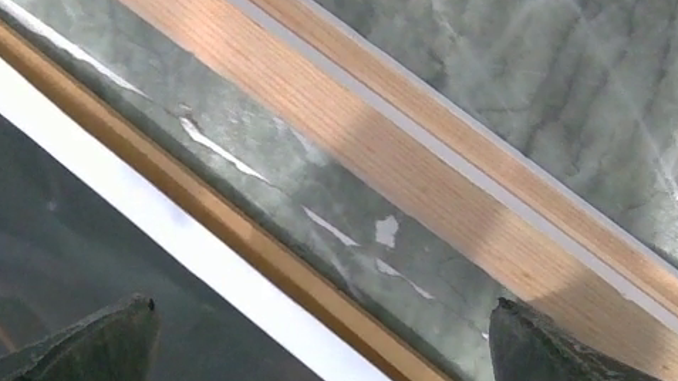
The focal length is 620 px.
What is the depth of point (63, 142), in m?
0.174
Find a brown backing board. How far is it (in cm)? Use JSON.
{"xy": [181, 4], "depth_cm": 15.2}
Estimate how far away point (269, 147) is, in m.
0.160
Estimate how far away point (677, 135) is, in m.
0.128
